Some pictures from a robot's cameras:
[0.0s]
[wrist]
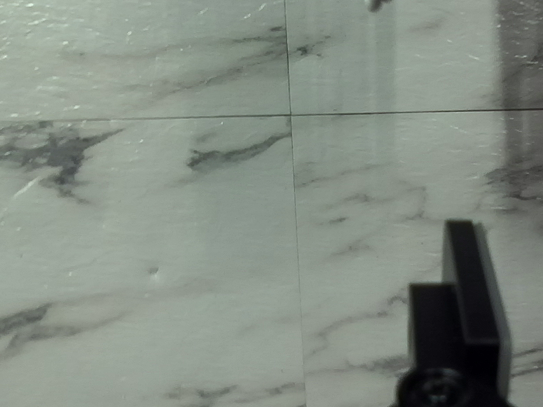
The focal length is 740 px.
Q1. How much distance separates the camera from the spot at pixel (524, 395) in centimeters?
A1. 54.1 centimeters.

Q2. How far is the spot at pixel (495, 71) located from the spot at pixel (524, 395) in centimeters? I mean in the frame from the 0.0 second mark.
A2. 24.4 centimeters.

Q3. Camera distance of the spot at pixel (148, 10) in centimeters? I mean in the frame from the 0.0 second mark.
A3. 52.5 centimeters.

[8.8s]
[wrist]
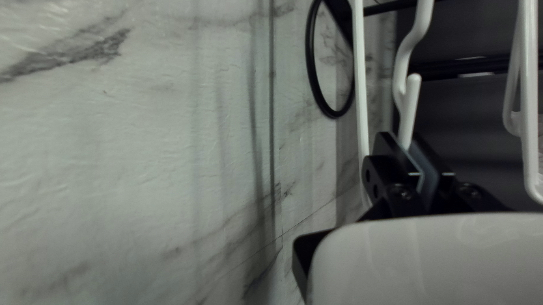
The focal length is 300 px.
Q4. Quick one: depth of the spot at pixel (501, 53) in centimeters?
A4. 65.1 centimeters.

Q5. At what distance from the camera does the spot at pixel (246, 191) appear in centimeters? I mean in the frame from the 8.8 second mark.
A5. 26.4 centimeters.

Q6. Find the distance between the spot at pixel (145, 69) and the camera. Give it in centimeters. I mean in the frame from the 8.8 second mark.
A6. 19.4 centimeters.

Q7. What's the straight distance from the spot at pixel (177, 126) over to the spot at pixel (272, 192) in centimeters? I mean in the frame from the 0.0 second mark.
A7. 7.9 centimeters.

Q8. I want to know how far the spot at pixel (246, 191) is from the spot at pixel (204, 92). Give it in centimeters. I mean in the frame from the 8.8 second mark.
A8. 9.2 centimeters.

